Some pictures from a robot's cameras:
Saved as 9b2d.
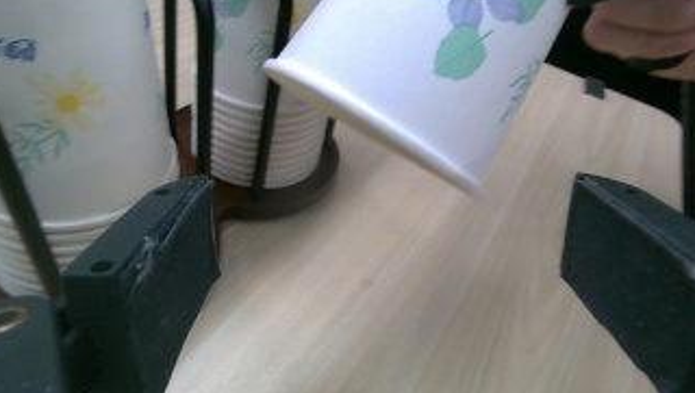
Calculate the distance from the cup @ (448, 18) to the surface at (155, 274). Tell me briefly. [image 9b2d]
Close to 8.4 cm.
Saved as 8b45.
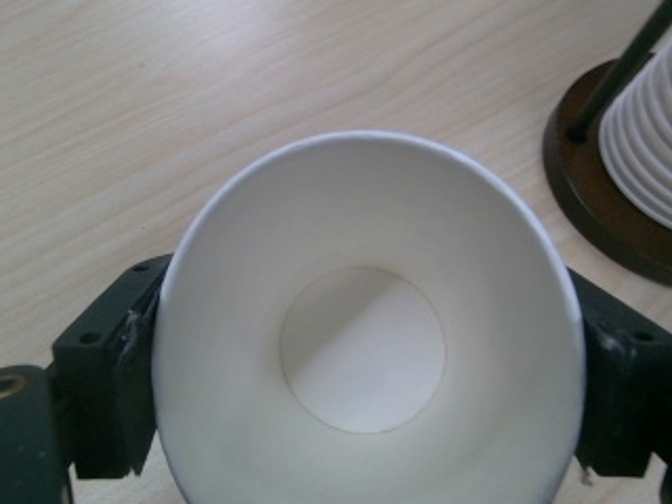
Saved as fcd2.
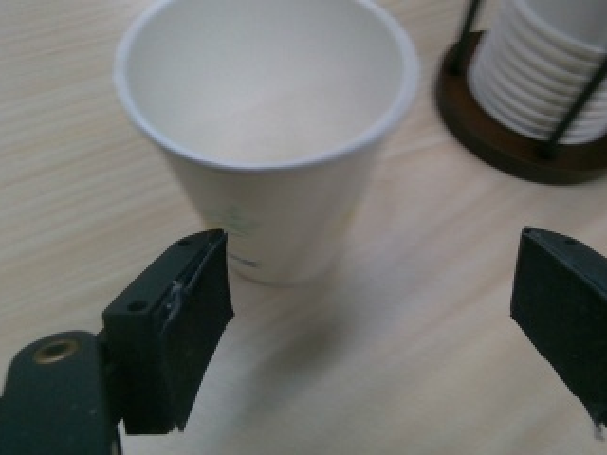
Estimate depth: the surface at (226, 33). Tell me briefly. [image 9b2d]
It's about 20.2 cm away.
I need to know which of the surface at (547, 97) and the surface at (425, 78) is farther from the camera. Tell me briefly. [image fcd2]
the surface at (425, 78)
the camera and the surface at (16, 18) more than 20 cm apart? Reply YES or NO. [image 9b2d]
NO
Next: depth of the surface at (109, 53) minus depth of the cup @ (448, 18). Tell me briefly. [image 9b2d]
Close to 2.3 cm.
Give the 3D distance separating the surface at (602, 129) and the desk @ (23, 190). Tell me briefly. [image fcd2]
It comes to 25.5 cm.
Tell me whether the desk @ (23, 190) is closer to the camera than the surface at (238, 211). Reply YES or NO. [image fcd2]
NO
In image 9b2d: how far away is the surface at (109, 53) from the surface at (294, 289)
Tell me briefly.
13.3 cm or so.
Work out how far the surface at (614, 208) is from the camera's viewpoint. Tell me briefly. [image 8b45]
17.5 cm from the camera.
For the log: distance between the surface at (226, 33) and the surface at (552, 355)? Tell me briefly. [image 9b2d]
Close to 21.3 cm.
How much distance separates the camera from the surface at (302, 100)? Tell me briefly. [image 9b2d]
I'd estimate 22.3 cm.
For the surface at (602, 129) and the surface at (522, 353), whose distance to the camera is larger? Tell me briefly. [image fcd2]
That's the surface at (602, 129).
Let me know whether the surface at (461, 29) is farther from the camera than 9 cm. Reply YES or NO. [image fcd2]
YES
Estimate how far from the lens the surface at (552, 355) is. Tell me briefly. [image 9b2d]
Approximately 23.0 cm.
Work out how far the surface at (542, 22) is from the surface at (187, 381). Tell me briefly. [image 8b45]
23.9 cm or so.
